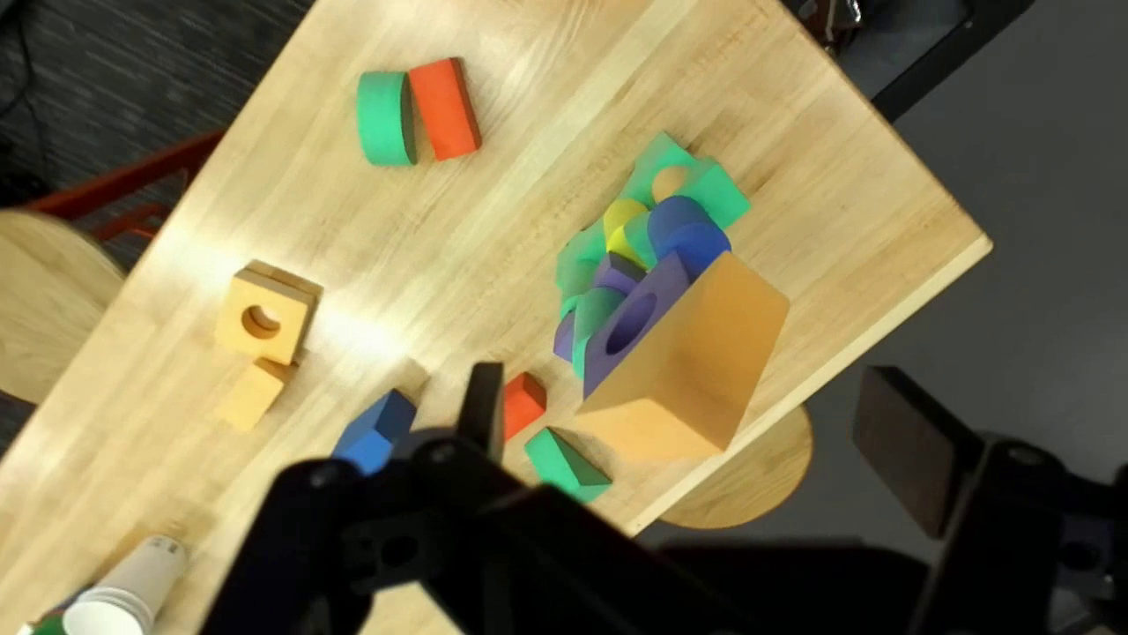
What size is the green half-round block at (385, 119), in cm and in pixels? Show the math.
Actual size ≈ 7.5 cm
Edges: (381, 72), (389, 165)
Apparent size = √((389 - 381)² + (165 - 72)²) = 93 px
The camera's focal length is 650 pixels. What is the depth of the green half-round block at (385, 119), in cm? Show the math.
Depth = focal length · actual size / apparent size = 650 · 7.5 / 93 = 52.4 cm
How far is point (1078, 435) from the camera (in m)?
1.94
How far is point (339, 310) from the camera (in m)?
0.65
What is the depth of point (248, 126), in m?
0.58
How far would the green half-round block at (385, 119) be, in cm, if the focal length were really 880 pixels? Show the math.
Depth = focal length · actual size / apparent size = 880 · 7.5 / 93 = 71.0 cm
